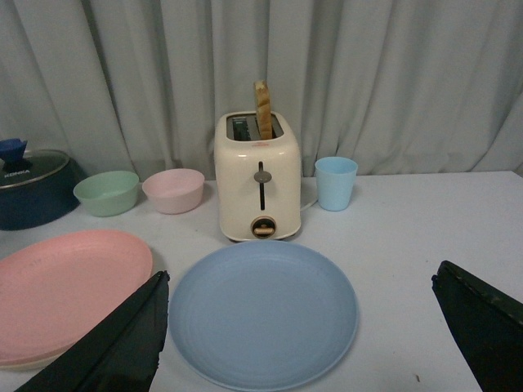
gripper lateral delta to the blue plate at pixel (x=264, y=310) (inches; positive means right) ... -0.2
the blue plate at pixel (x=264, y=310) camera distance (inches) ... 16.1
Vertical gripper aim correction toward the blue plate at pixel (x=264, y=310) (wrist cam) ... down
